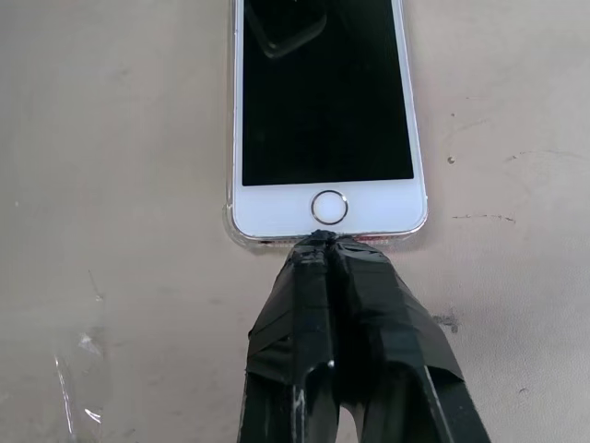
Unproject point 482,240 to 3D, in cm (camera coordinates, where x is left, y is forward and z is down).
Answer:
(-6.1, 11.5, 0.6)

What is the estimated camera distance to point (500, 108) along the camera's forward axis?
12.5cm

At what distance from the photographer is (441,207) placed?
0.12m

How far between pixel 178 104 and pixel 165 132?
0.01 metres

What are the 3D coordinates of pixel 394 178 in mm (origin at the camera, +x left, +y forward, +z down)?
(-33, 116, -14)

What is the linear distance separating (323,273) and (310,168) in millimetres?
53

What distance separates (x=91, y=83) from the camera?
0.14 m

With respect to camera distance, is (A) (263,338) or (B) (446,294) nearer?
(A) (263,338)

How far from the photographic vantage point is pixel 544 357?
10.7 cm

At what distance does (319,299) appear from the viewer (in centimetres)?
6.5

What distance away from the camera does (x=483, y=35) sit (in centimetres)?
13.1

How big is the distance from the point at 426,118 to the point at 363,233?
4.7cm

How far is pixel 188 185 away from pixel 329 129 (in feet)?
0.17

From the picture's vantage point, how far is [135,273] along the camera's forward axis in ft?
0.39

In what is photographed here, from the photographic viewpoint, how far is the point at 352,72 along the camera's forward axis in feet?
0.41

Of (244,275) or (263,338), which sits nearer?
(263,338)

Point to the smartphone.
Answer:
[323, 101]

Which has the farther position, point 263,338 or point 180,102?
point 180,102
